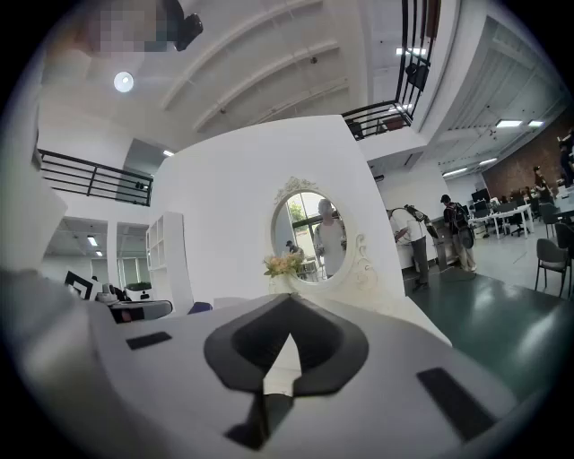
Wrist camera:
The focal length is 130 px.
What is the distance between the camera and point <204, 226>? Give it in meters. approximately 1.23 m
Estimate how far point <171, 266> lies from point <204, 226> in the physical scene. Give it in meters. approximately 0.64 m
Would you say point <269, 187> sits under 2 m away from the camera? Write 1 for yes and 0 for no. 1
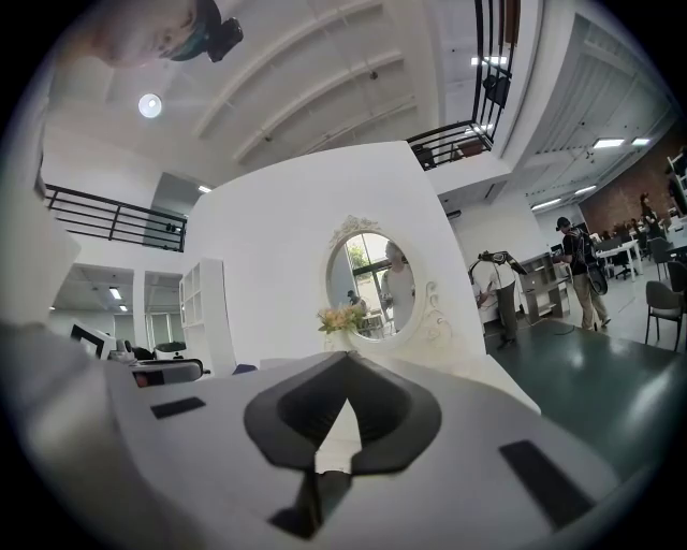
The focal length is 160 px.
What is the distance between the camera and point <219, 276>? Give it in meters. approximately 1.46 m
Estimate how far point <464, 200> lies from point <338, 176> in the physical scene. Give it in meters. approximately 2.67 m
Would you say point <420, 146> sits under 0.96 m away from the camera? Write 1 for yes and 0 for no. 0
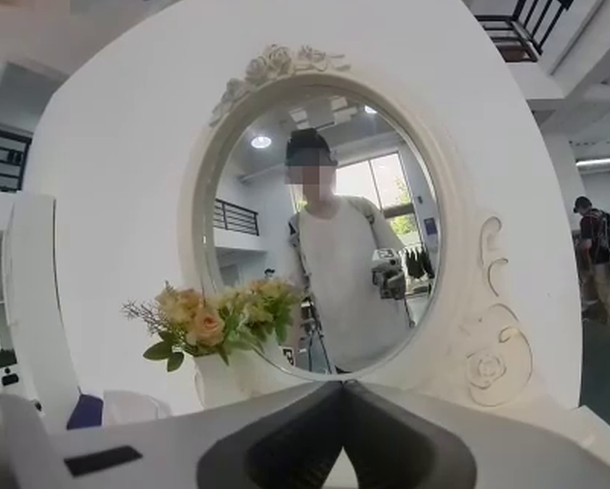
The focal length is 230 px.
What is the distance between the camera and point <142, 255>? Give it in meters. approximately 0.53 m
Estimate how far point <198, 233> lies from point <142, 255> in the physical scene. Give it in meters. approximately 0.20 m
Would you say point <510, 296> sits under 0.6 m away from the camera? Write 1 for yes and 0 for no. 1
